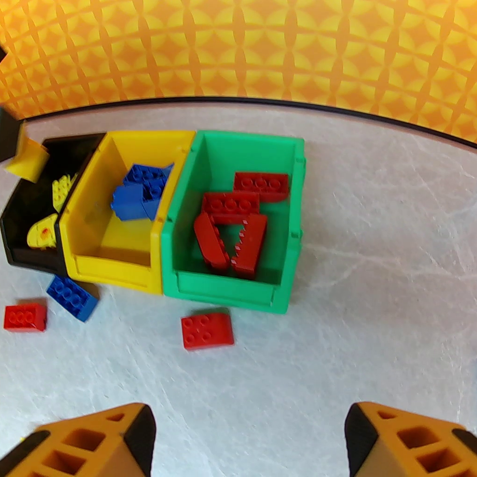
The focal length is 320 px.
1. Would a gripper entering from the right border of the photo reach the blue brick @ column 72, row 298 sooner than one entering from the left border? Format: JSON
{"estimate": "no"}
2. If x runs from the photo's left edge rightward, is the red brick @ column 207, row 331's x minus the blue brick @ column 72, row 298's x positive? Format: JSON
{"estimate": "yes"}
